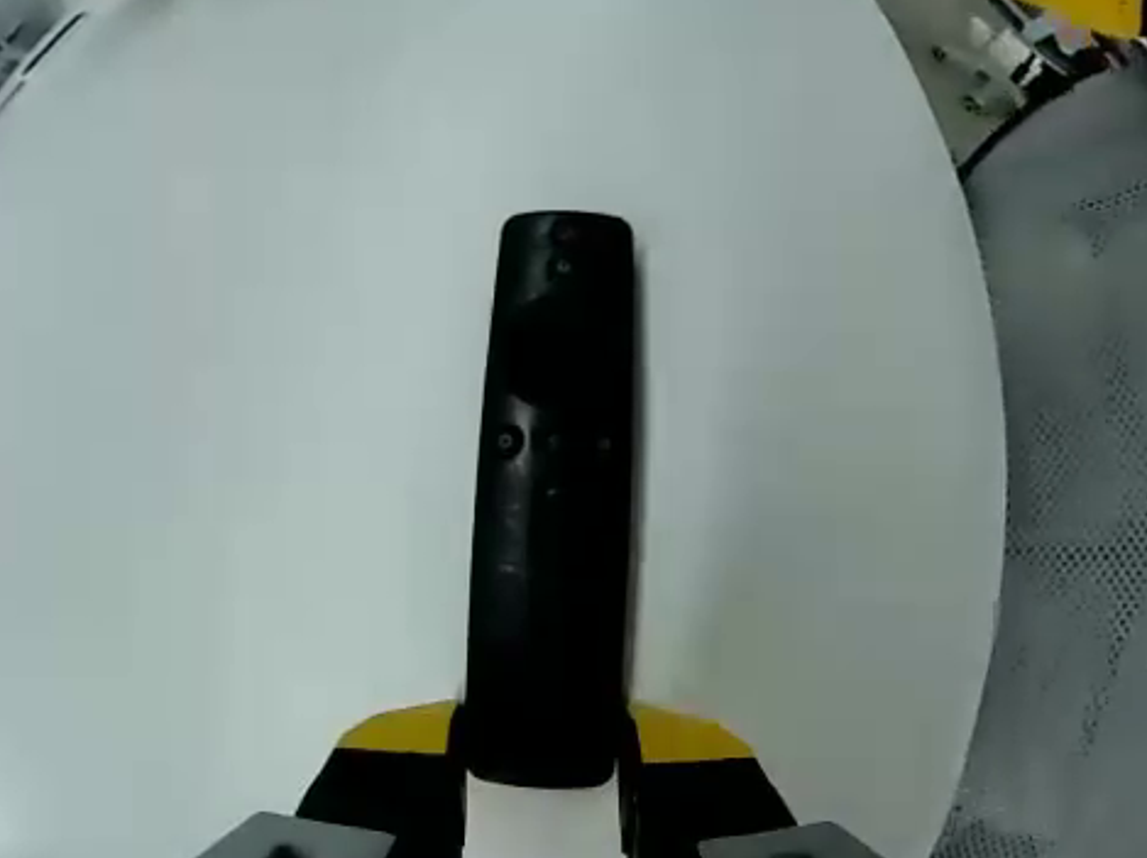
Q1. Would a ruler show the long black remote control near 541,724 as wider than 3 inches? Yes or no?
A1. No

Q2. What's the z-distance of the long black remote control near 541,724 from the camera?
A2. 4.0 inches

